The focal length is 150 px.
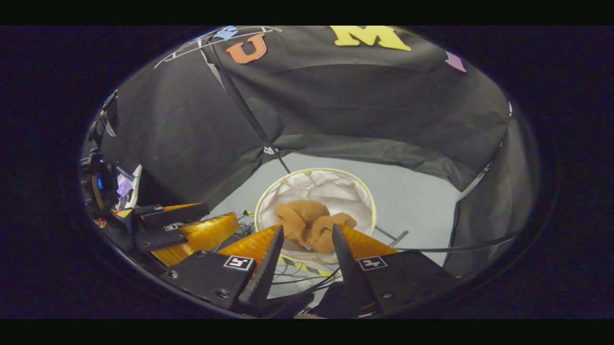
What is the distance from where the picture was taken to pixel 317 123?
1.01 meters

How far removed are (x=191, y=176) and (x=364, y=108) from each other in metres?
1.48

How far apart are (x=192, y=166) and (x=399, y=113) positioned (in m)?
1.62

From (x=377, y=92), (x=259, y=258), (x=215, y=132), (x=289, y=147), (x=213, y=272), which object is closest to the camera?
(x=213, y=272)

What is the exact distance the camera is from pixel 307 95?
76.3cm

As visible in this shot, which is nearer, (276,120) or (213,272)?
(213,272)

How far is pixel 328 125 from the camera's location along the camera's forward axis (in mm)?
1006

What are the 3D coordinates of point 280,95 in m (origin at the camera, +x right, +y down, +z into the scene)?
(-0.177, -0.671, 0.777)

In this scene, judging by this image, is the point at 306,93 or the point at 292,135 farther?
the point at 292,135

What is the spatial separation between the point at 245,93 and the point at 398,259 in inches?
43.24

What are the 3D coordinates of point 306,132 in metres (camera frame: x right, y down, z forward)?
(-0.009, -0.473, 1.121)

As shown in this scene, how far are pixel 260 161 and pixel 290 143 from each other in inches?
13.65

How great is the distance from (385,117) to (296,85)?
60.0 centimetres

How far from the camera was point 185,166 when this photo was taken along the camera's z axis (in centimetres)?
90.0

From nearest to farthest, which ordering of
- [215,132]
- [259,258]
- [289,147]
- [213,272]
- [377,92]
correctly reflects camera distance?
[213,272]
[259,258]
[377,92]
[215,132]
[289,147]

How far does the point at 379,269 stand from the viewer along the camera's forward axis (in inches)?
2.55

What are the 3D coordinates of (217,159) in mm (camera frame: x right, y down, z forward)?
(-783, -245, 1064)

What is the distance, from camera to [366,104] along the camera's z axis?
68.1cm

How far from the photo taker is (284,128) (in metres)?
1.09

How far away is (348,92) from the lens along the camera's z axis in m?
0.65

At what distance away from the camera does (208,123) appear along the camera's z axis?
29.21 inches

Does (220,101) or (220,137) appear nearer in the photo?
(220,101)

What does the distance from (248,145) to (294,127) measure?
408mm
